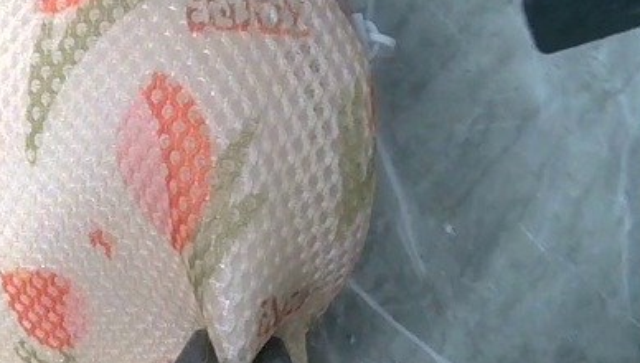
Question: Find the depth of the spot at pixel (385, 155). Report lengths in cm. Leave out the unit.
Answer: 22.2

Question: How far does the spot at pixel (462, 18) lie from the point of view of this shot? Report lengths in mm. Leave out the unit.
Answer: 226

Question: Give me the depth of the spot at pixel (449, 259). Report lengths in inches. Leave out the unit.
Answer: 8.6

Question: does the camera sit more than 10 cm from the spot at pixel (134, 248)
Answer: Yes

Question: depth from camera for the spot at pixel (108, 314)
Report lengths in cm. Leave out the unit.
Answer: 14.4

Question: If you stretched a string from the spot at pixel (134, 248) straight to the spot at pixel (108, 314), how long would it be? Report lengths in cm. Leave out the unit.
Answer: 2.0

